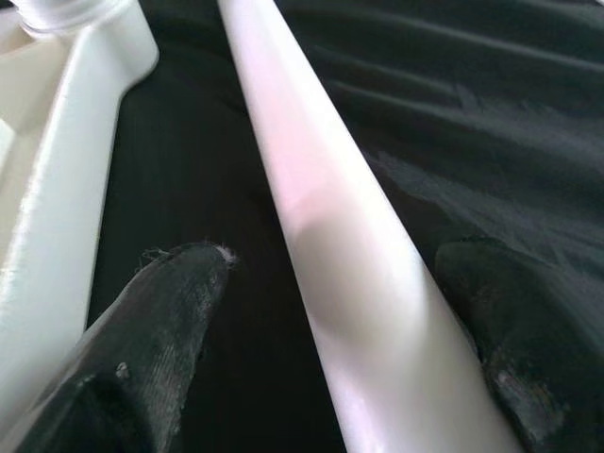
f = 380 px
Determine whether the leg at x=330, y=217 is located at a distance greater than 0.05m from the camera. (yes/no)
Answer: Yes.
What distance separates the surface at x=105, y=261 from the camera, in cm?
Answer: The camera is 14.2cm from the surface at x=105, y=261.
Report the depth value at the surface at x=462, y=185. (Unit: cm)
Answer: That's 14.4cm.
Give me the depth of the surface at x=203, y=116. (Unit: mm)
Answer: 188mm or so.
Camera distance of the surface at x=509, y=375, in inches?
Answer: Close to 2.6in.
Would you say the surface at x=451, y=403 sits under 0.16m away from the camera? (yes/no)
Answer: Yes.
